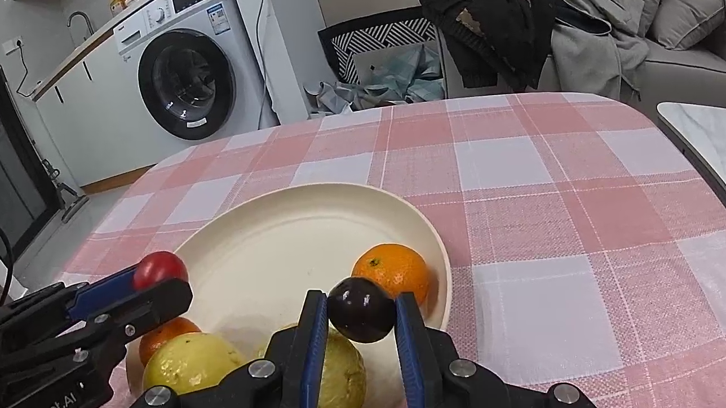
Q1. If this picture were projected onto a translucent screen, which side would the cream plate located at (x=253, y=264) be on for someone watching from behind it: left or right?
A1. right

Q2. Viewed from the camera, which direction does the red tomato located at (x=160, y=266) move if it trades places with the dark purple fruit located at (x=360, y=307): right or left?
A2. right

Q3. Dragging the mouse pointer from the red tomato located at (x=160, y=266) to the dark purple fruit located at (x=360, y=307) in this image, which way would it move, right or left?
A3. right

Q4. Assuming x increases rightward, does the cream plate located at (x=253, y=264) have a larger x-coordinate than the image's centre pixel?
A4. no

